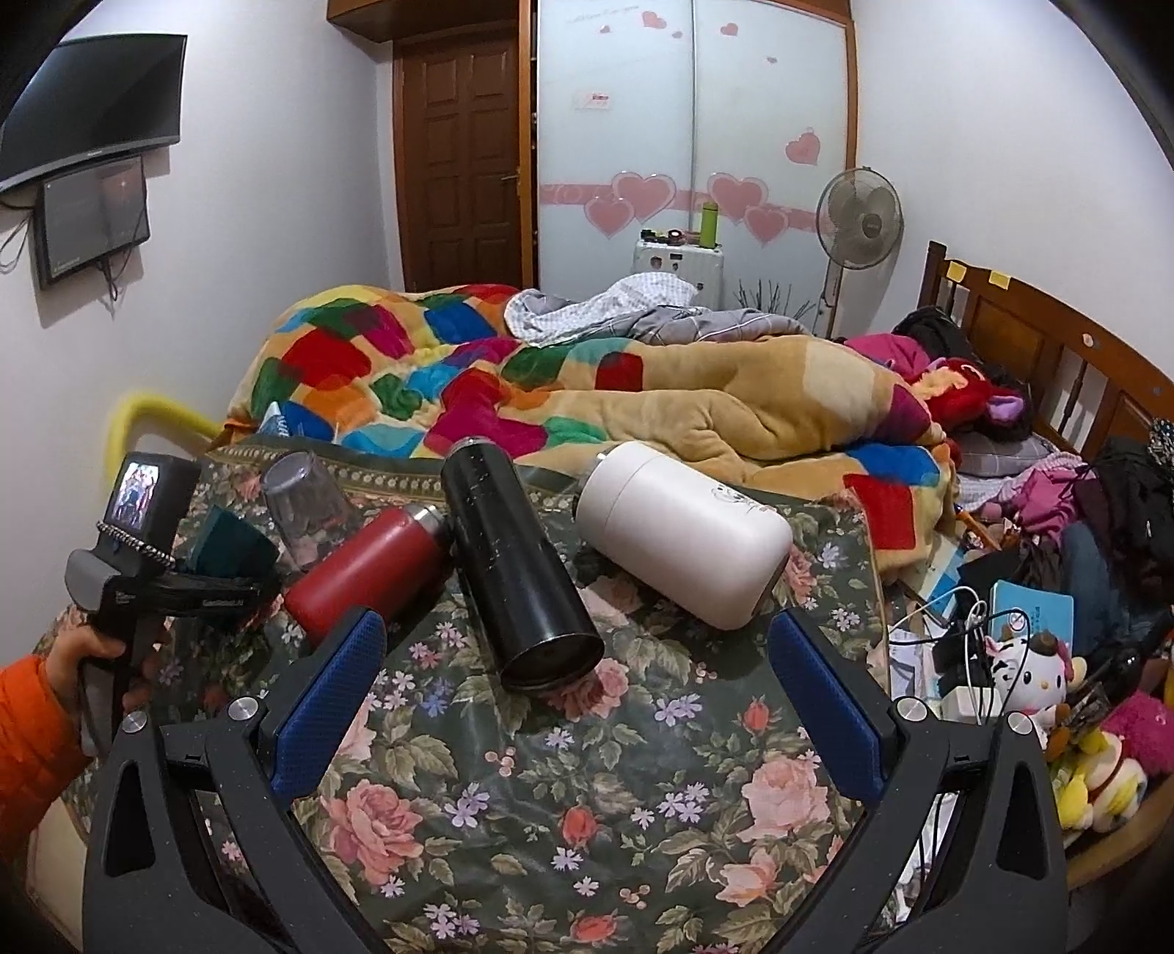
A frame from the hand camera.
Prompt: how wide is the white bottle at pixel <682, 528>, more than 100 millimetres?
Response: no

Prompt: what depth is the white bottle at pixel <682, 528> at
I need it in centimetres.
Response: 26.0 centimetres

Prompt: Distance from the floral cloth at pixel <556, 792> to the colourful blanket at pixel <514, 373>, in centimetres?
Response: 68.5 centimetres

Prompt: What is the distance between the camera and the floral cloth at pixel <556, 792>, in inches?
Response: 8.0 inches

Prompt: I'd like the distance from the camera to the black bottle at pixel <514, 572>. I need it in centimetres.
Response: 25.1 centimetres

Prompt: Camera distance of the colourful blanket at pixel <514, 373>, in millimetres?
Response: 778 millimetres

